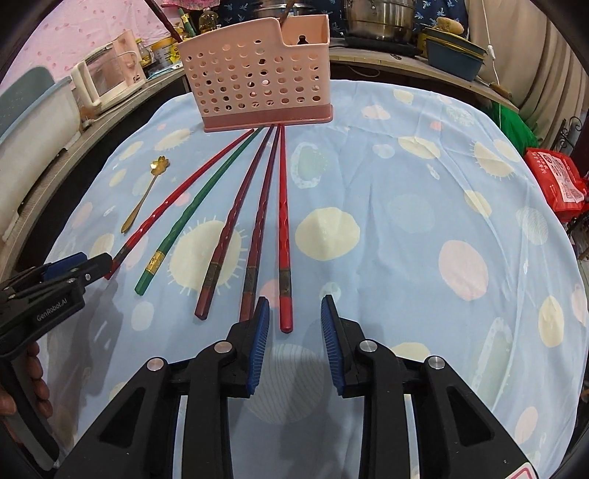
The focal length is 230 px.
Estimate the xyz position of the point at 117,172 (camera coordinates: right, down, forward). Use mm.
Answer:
(-285, -120, 265)

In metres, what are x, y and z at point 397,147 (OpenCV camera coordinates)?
(0.109, -0.107, 0.212)

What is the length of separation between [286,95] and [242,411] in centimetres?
30.5

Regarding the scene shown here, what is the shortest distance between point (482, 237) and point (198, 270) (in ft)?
0.750

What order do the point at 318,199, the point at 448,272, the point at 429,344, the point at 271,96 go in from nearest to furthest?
the point at 429,344 < the point at 448,272 < the point at 318,199 < the point at 271,96

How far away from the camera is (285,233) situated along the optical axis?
16.5cm

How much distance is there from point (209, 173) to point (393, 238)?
0.620ft

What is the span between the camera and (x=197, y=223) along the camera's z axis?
0.600 feet

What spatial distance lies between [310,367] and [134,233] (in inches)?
7.98

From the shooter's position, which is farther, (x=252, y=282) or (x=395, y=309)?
(x=252, y=282)

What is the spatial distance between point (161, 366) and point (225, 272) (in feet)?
0.312

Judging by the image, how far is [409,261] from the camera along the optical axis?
142 mm

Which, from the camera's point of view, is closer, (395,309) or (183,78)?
(395,309)

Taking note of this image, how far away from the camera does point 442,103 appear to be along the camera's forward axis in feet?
0.866

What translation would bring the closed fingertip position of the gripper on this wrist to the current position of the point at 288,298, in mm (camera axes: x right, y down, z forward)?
(-6, -6, 8)

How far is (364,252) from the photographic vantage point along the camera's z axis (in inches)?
5.92

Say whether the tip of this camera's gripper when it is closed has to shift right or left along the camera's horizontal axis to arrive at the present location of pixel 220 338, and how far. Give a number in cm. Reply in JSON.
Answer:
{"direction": "left", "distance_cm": 4.8}

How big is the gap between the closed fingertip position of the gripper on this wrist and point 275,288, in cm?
2.3

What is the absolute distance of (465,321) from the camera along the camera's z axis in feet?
0.368

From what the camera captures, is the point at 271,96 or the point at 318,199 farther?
the point at 271,96

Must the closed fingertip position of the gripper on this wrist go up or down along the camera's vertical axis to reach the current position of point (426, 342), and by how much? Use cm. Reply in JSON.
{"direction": "down", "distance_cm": 2.0}

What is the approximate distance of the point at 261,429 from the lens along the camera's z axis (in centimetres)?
9.6

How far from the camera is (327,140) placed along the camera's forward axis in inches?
9.07

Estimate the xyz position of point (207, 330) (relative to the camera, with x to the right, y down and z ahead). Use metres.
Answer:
(-0.057, 0.053, 0.132)

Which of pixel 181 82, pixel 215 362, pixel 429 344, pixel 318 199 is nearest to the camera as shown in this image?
pixel 215 362

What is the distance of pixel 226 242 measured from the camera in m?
0.167

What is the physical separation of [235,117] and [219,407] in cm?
31.1
